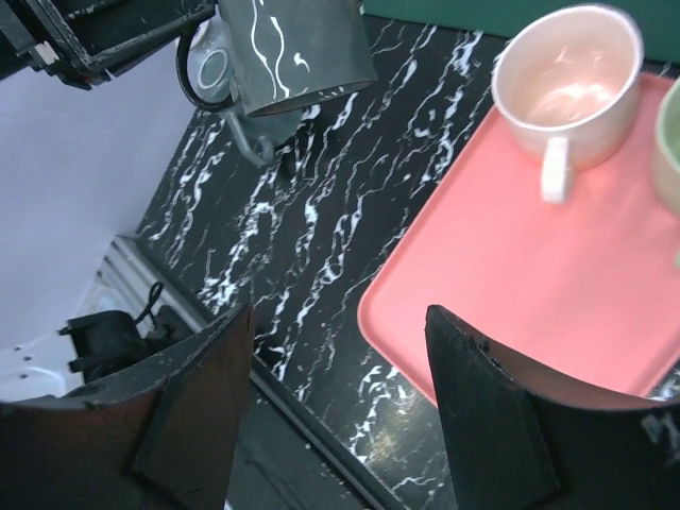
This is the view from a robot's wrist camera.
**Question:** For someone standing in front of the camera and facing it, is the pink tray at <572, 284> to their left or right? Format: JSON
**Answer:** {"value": "left"}

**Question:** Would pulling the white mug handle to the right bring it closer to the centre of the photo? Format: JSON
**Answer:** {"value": "no"}

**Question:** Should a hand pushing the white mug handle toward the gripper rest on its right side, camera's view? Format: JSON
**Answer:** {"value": "yes"}

